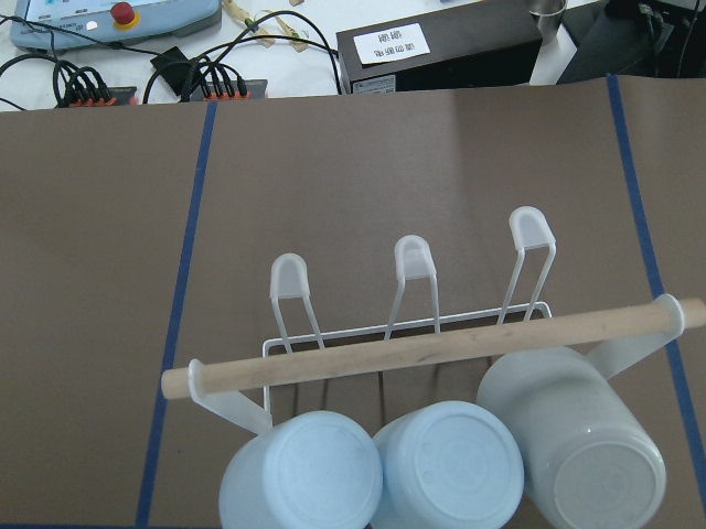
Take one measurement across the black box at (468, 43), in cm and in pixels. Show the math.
Actual size ≈ 23.0 cm
Edge pixels: (339, 51), (540, 40)
Size in the image = √((540 - 339)² + (51 - 40)²) = 201 px
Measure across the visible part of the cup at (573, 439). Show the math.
Actual size ≈ 5.9 cm
Edge pixels: (525, 476), (622, 403)
Size in the image = √((622 - 525)² + (476 - 403)²) = 121 px
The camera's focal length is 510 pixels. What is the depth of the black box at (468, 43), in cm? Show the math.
Distance = focal length × actual size / size in the image = 510 × 23.0 / 201 = 58.4 cm
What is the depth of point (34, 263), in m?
0.467
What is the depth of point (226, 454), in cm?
38.6
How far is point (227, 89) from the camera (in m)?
0.621
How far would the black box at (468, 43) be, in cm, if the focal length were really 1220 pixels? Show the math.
Distance = focal length × actual size / size in the image = 1220 × 23.0 / 201 = 139.6 cm
